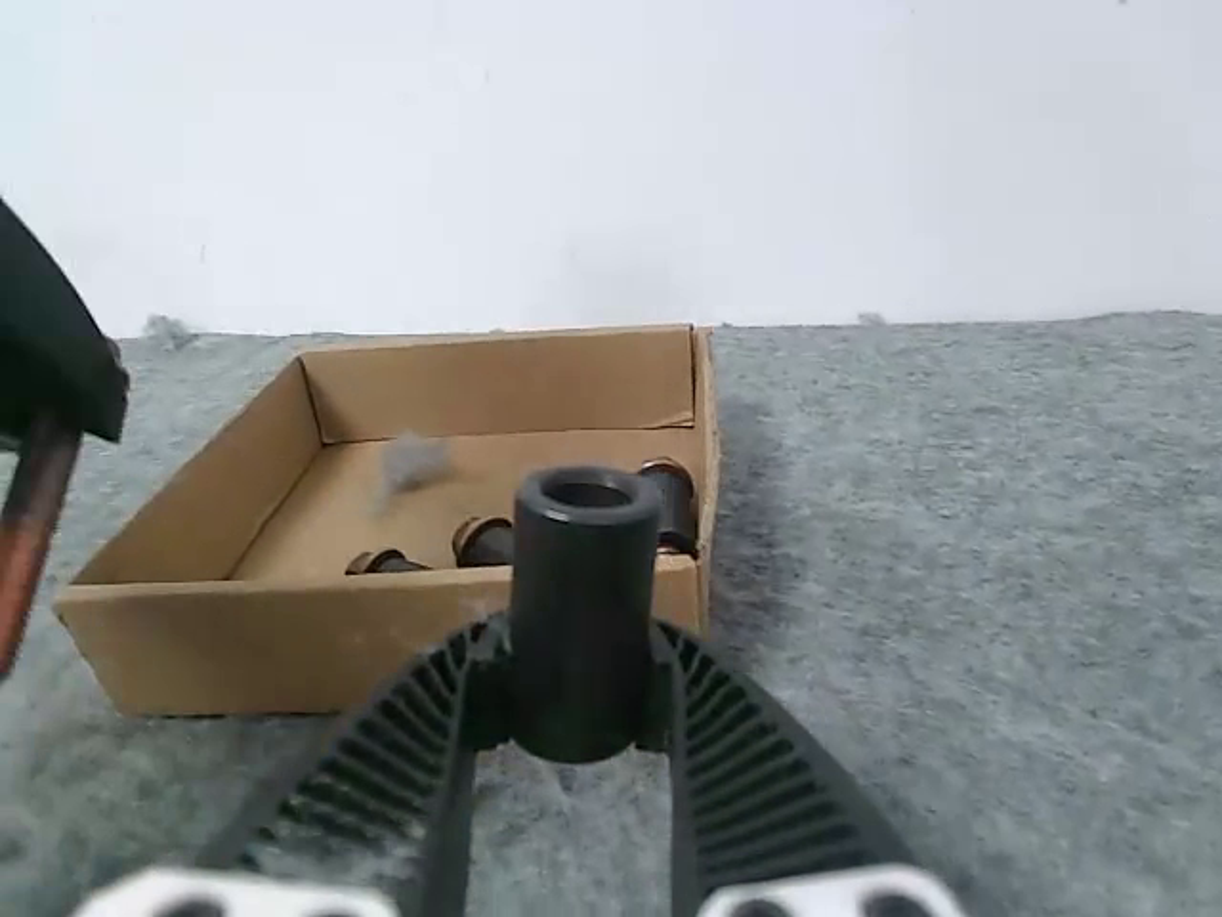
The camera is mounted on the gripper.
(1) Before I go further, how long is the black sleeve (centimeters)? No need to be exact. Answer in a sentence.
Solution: The longest visible dimension of the black sleeve is 4 cm.
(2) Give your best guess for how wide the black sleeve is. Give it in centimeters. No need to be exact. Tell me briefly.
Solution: The breadth of the black sleeve is about 2 cm.
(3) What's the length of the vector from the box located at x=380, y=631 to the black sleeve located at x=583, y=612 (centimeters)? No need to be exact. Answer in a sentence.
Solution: The straight-line distance between the box and the black sleeve is 12 cm.
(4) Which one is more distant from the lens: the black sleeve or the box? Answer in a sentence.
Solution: Depth comparison of the black sleeve and the box: the farther is the box.
